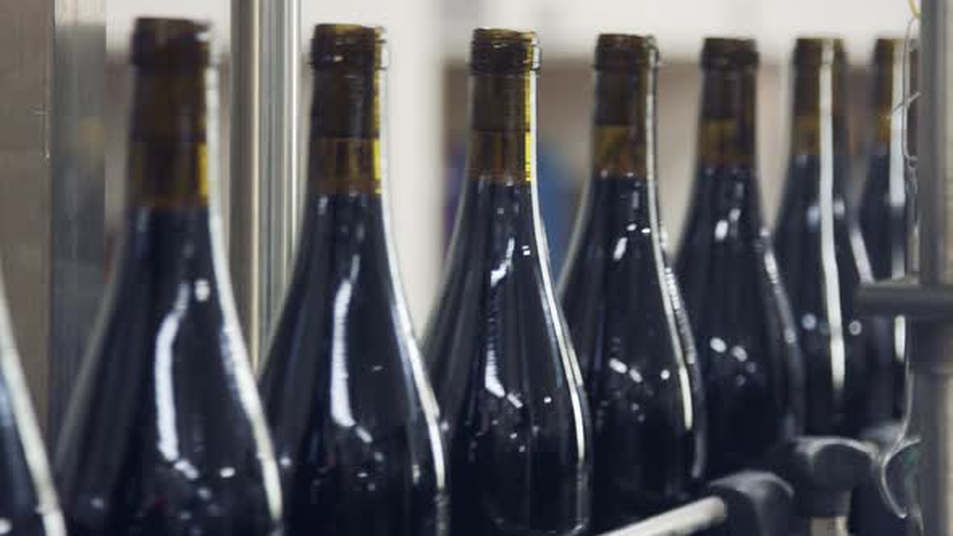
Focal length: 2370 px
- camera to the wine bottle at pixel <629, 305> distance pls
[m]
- The depth is 1.196 m.
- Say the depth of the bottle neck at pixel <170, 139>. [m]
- Around 0.854 m.
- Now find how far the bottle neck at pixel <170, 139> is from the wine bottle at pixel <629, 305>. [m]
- I'd say 0.395 m.
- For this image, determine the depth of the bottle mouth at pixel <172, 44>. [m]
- I'd estimate 0.849 m.
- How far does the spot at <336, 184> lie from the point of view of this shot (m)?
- It's roughly 0.973 m from the lens.
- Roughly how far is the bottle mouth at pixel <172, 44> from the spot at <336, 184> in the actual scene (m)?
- About 0.142 m.
